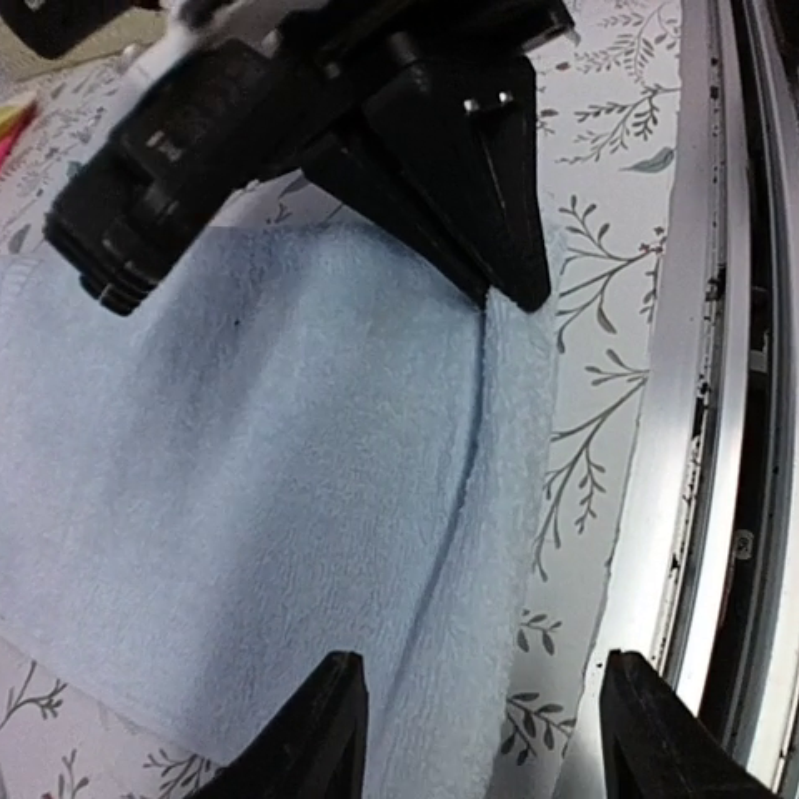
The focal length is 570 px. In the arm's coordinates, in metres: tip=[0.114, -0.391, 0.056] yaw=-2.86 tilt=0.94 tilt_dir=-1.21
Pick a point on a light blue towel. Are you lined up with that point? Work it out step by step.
Light blue towel: pixel (230, 483)
Going straight down, the gripper lands at: (500, 677)
Offset right in the picture ≈ -0.085 m
Offset up in the picture ≈ 0.055 m
Picture right, in the arm's axes = (cos(yaw), sin(yaw)) = (cos(-2.86), sin(-2.86)) = (-0.961, -0.278)
Picture up, in the arm's axes = (-sin(yaw), cos(yaw)) = (0.278, -0.961)
Move = offset right × picture right + offset up × picture up = -0.085 × (-0.961, -0.278) + 0.055 × (0.278, -0.961) = (0.097, -0.029) m
New position = tip + move = (0.114, -0.391) + (0.097, -0.029) = (0.211, -0.420) m
Length of the move = √(0.097² + (-0.029)²) = 0.101 m
Lined up (within 0.02 m)? 0.101 ≥ 0.02, so no
